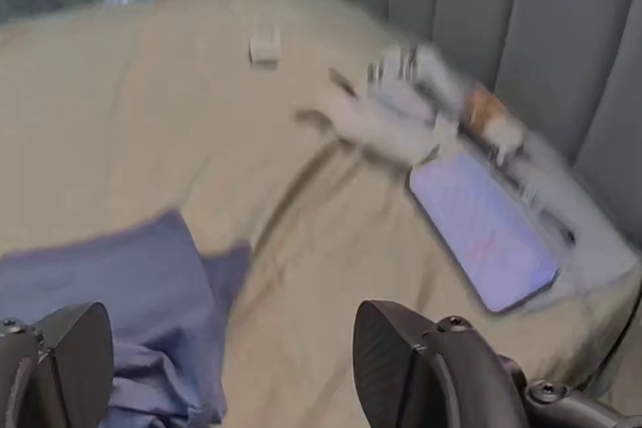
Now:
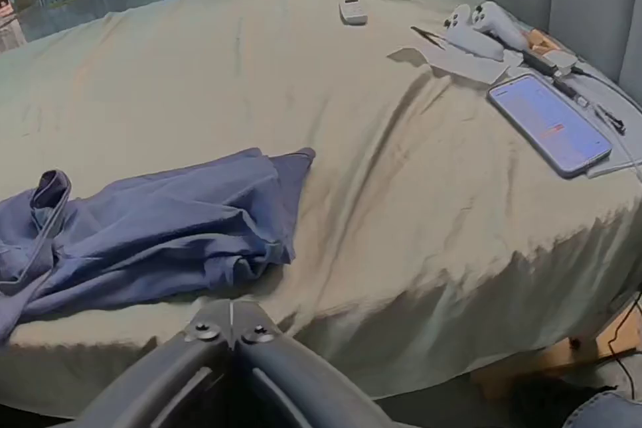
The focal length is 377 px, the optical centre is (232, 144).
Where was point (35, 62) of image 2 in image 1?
out of view
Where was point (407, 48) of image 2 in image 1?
[314, 109]
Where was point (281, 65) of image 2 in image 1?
[162, 114]
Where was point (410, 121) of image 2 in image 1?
[297, 216]
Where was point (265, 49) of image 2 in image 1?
[150, 89]
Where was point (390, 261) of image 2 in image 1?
out of view
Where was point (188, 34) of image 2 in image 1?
[80, 58]
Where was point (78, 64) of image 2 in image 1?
out of view
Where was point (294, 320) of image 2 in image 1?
out of view
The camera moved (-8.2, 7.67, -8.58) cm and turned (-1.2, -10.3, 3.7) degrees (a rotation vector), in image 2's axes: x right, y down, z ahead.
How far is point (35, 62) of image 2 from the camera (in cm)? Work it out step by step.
Match in image 1: out of view, so can't triangulate
Depth: about 94.8 cm
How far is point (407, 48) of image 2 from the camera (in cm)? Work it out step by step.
Match in image 1: (314, 109)
Lens distortion: too large to triangulate
Depth: about 51.8 cm
